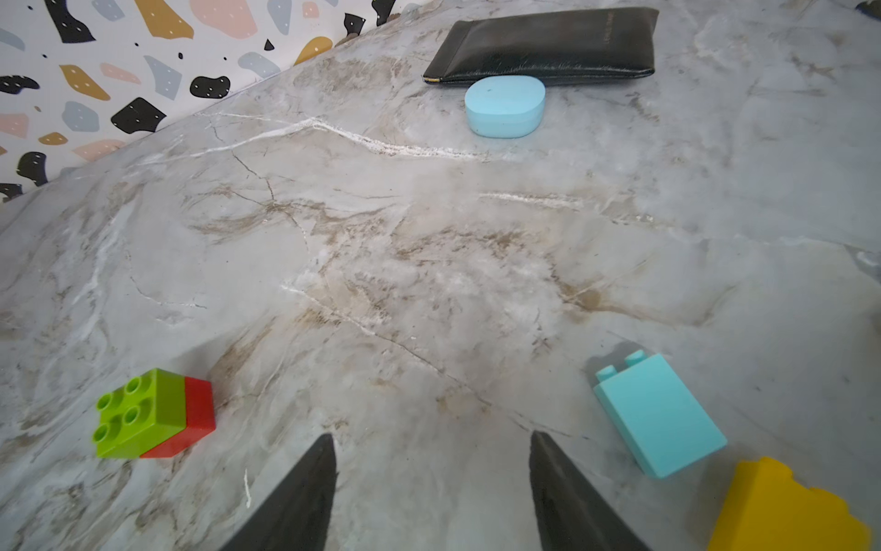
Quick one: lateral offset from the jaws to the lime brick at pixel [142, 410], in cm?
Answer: I'd say 15.4 centimetres left.
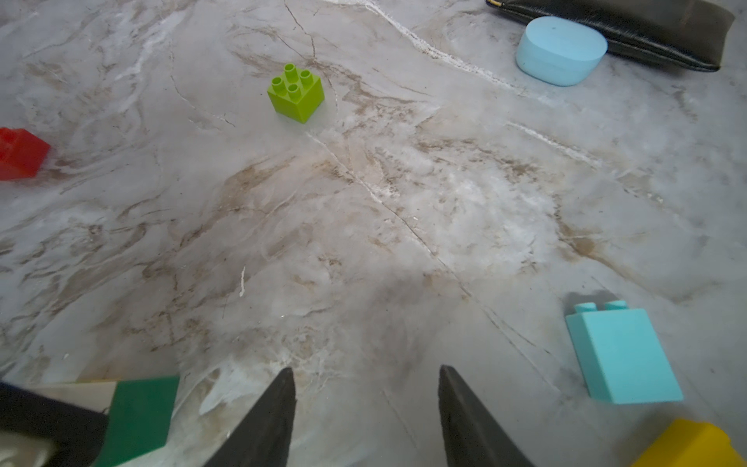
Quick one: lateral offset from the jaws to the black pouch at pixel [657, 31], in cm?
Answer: I'd say 21.4 centimetres right.
